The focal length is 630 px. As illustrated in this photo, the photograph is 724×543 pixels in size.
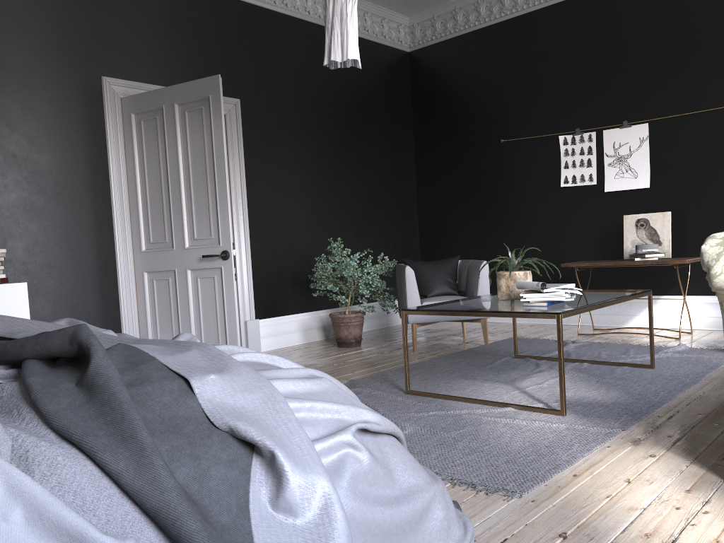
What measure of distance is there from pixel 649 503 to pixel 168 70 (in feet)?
17.0

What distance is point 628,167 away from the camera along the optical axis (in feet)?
21.1

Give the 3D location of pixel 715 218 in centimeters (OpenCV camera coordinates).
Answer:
(335, -62, 595)

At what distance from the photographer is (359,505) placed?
4.70ft

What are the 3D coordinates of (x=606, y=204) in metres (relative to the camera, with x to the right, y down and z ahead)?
(2.58, -0.84, 6.63)

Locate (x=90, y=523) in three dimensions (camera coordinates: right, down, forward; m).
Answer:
(-0.48, 0.42, 1.11)

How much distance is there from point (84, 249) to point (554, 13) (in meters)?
5.41

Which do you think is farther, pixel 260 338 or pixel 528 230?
pixel 528 230

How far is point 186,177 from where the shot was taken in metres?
5.07

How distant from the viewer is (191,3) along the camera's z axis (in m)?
5.83

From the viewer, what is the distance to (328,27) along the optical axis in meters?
2.99

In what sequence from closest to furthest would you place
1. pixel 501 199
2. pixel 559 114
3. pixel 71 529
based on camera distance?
pixel 71 529
pixel 559 114
pixel 501 199

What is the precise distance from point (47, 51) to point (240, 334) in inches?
116

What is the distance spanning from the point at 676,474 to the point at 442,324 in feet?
17.1

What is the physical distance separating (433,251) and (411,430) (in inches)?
202

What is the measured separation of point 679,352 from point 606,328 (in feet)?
5.26

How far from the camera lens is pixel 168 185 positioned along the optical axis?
5.16 metres

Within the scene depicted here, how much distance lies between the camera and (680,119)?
608 cm

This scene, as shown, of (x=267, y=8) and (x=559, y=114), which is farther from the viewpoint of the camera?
(x=559, y=114)

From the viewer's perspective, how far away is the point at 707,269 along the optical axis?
216cm

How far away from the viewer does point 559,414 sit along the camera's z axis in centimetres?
338

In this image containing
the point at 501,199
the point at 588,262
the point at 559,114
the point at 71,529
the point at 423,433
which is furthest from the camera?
the point at 501,199

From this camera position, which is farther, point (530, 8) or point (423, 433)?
point (530, 8)
